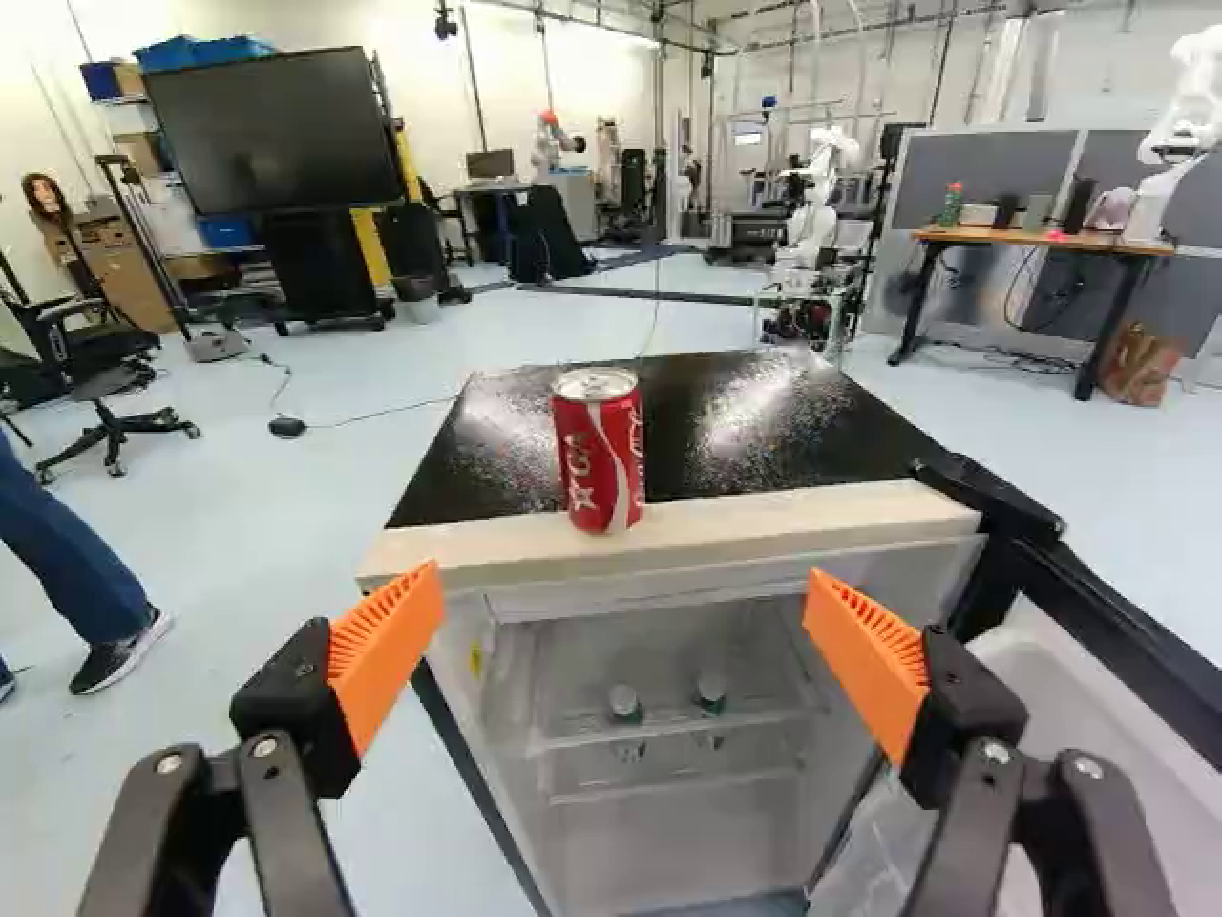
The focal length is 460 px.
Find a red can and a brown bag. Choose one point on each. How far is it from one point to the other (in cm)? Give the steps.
Red can: at (596, 402), depth: about 26.7 cm
Brown bag: at (1138, 363), depth: about 211.2 cm
Gap in the image plane: about 249.9 cm
Depth gap = 211.2 - 26.7 = 184.5 cm
Total distance = sqrt(gap in the image plane^2 + depth gap^2) = sqrt(249.9^2 + 184.5^2) = 310.6 cm
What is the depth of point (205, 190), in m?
3.080
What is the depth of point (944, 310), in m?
2.974
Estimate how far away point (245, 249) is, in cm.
418.4
